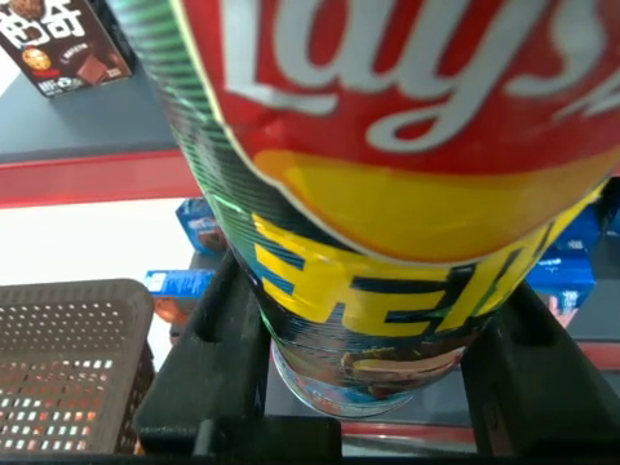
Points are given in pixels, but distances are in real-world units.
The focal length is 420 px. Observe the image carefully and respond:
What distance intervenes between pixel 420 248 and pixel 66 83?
422 millimetres

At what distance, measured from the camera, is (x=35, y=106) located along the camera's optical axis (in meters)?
0.383

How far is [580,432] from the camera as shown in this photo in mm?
62

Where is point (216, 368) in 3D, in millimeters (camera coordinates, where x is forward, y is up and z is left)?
(74, -24, 17)

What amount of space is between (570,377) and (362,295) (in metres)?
0.041

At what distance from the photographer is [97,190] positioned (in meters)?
0.356

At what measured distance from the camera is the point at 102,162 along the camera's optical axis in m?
0.338

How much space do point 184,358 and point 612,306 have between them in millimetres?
641

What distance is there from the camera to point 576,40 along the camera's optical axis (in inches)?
1.34

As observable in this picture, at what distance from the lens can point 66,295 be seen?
33.5cm

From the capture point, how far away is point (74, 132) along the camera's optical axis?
352 mm

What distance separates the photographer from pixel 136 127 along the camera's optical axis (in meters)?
0.339

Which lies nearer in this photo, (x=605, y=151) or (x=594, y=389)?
(x=605, y=151)

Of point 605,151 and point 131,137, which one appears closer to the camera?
point 605,151

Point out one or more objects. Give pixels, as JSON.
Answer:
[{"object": "brown mesh basket", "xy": [27, 368]}]

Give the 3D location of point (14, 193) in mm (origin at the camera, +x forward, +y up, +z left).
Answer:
(365, 34, 253)

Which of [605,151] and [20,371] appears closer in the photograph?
[605,151]

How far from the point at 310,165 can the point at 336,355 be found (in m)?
0.046
